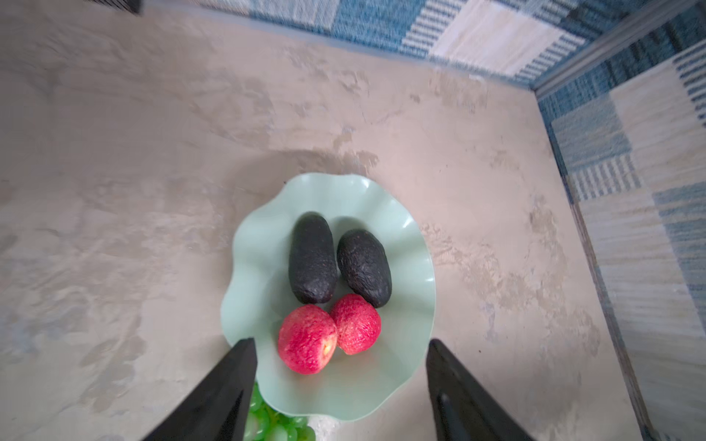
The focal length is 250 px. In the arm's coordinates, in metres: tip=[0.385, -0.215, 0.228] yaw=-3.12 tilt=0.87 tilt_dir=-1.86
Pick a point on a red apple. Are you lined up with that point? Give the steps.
Red apple: pixel (307, 331)
Where the gripper would land if it went straight down: (279, 329)
Gap right in the picture ~ 0.022 m
Gap up in the picture ~ -0.001 m
Picture right, in the arm's axes = (cos(yaw), sin(yaw)) = (cos(-3.12), sin(-3.12)) = (-1.000, -0.022)
Picture up, in the arm's axes = (-sin(yaw), cos(yaw)) = (0.022, -1.000)
Move = gap right * picture right + gap up * picture up = 0.022 * (-1.000, -0.022) + (-0.001) * (0.022, -1.000) = (-0.022, 0.001) m
Goal = tip + move = (0.385, -0.215) + (-0.022, 0.001) = (0.363, -0.214) m
Distance to move = sqrt((-0.022)**2 + 0.001**2) = 0.022 m
Lined up (within 0.02 m)? 0.022 >= 0.02, so no
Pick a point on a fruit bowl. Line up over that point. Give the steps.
Fruit bowl: pixel (356, 382)
Where the gripper would land if it went straight down: (279, 329)
Gap right in the picture ~ 0.081 m
Gap up in the picture ~ -0.048 m
Picture right, in the arm's axes = (cos(yaw), sin(yaw)) = (cos(-3.12), sin(-3.12)) = (-1.000, -0.022)
Picture up, in the arm's axes = (-sin(yaw), cos(yaw)) = (0.022, -1.000)
Move = gap right * picture right + gap up * picture up = 0.081 * (-1.000, -0.022) + (-0.048) * (0.022, -1.000) = (-0.082, 0.046) m
Goal = tip + move = (0.385, -0.215) + (-0.082, 0.046) = (0.303, -0.169) m
Distance to move = sqrt((-0.082)**2 + 0.046**2) = 0.094 m
Lined up before moving (within 0.02 m)? 0.094 >= 0.02, so no
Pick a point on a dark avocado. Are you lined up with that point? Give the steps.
Dark avocado: pixel (312, 256)
Where the gripper would land if it went straight down: (279, 329)
Gap right in the picture ~ 0.028 m
Gap up in the picture ~ 0.066 m
Picture right, in the arm's axes = (cos(yaw), sin(yaw)) = (cos(-3.12), sin(-3.12)) = (-1.000, -0.022)
Picture up, in the arm's axes = (-sin(yaw), cos(yaw)) = (0.022, -1.000)
Move = gap right * picture right + gap up * picture up = 0.028 * (-1.000, -0.022) + 0.066 * (0.022, -1.000) = (-0.027, -0.067) m
Goal = tip + move = (0.385, -0.215) + (-0.027, -0.067) = (0.358, -0.282) m
Distance to move = sqrt((-0.027)**2 + (-0.067)**2) = 0.072 m
Lined up (within 0.02 m)? 0.072 >= 0.02, so no
